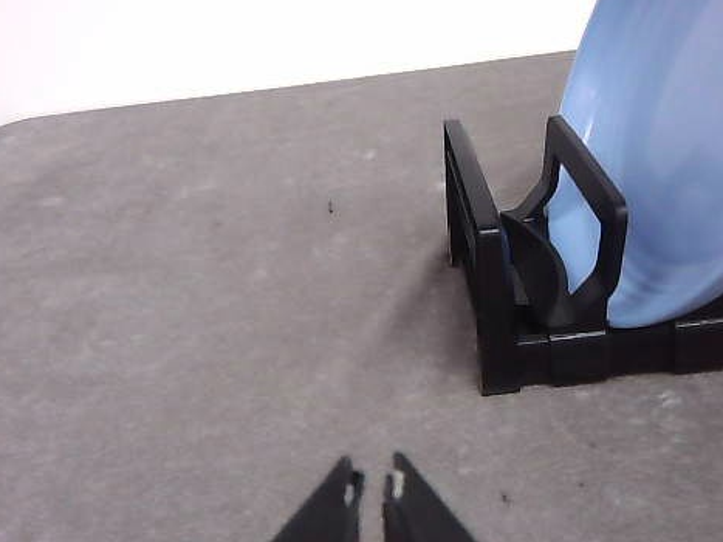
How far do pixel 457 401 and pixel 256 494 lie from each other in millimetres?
91

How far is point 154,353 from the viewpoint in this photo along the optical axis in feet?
1.152

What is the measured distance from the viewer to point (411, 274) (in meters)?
0.385

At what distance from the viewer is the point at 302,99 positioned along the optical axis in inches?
26.20

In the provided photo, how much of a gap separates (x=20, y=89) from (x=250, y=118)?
0.247 meters

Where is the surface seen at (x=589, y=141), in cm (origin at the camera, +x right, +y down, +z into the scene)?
(12.0, -6.8, 37.4)

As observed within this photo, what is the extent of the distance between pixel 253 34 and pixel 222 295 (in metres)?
0.381

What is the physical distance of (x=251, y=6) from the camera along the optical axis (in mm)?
675

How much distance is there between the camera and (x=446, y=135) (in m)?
0.348

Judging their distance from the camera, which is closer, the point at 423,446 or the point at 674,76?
the point at 423,446

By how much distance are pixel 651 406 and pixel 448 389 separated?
0.082 m

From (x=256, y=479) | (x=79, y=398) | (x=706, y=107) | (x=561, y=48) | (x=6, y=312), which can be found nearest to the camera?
(x=256, y=479)

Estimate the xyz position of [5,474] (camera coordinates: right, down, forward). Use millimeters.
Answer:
(-147, 84, 291)

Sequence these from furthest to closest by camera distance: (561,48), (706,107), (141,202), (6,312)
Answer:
(561,48) → (141,202) → (6,312) → (706,107)

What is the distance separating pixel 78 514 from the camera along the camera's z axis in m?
0.267

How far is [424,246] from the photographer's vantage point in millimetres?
408

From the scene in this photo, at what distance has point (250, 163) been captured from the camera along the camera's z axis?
0.551 metres

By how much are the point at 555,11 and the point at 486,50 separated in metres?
0.071

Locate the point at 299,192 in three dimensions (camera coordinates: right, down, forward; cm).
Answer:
(-4.3, -5.4, 49.4)

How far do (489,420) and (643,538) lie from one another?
2.90 inches

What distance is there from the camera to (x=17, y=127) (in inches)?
27.74

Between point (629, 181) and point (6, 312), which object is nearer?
point (629, 181)
